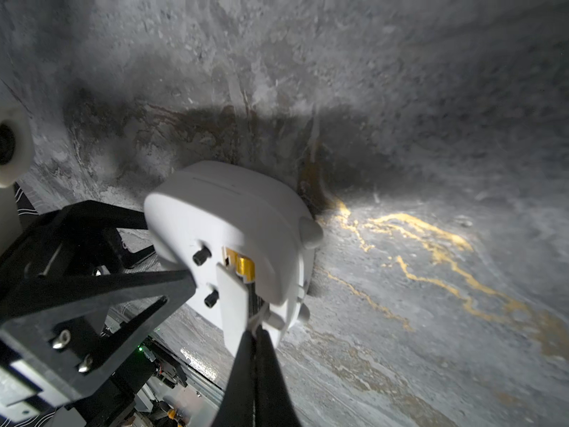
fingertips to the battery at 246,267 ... 29 millimetres
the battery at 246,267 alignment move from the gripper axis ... left 6 millimetres, up 24 millimetres
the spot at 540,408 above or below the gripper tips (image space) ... below
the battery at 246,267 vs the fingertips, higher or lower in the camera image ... higher
